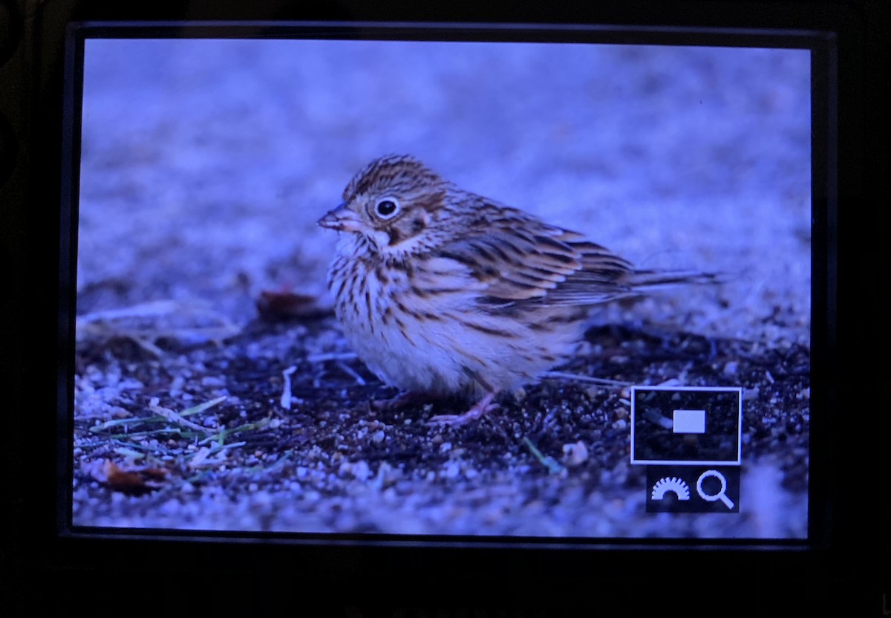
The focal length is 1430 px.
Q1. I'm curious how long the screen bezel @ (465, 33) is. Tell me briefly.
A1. Maybe 6.9 centimeters.

